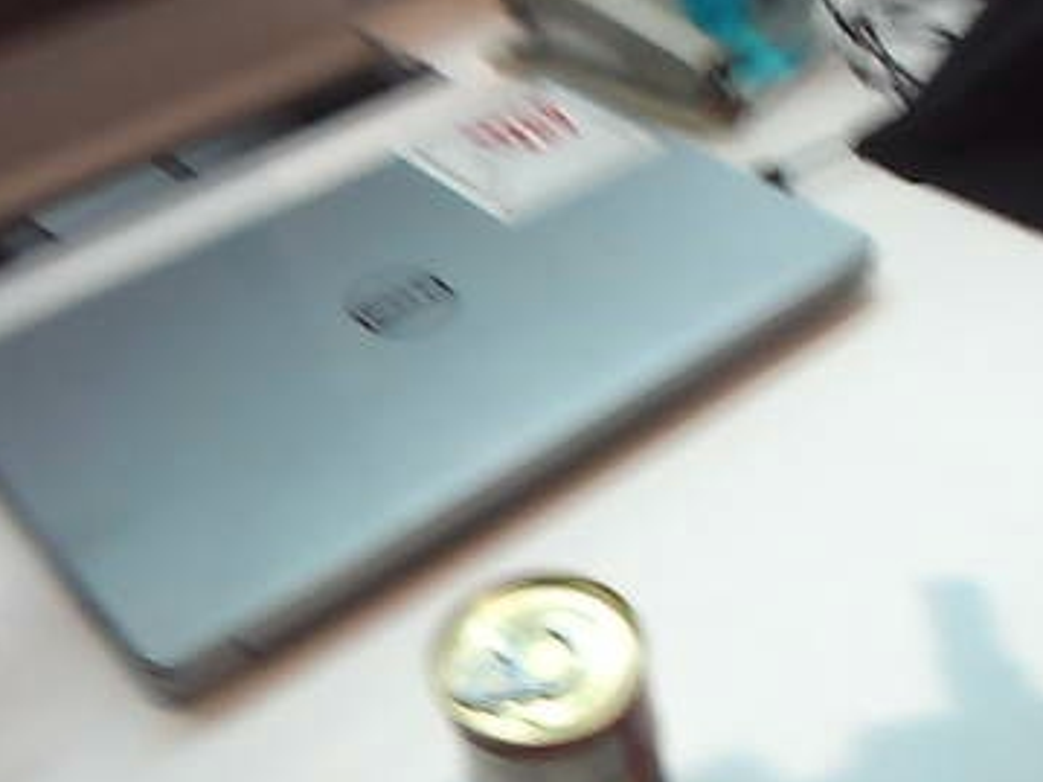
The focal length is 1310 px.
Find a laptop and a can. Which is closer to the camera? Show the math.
Laptop: pixel (230, 437), depth ≈ 48.3 cm
Can: pixel (541, 661), depth ≈ 33.2 cm
Depths: 33.2 < 48.3
Answer: can
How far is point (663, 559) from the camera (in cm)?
45.2
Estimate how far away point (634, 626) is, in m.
0.336
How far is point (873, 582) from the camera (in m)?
0.436
